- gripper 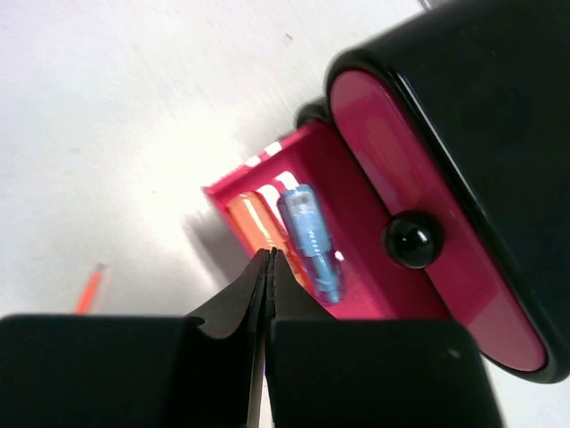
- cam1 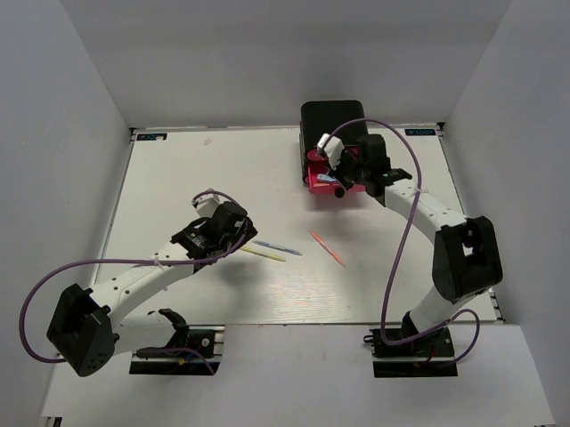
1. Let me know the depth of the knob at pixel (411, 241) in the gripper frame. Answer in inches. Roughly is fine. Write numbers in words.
seven inches
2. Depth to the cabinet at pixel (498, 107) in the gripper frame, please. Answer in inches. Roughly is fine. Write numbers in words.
six inches
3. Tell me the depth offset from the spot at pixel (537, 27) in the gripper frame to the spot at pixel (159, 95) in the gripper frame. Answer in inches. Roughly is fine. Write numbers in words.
five inches
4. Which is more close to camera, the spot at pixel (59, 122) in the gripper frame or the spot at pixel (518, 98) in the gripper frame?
the spot at pixel (518, 98) in the gripper frame
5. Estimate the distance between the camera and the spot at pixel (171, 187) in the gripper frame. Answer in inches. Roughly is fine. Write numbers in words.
twelve inches
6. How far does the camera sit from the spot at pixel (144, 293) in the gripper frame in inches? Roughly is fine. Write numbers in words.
eleven inches
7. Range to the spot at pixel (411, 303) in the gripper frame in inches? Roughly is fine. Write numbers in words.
nine inches
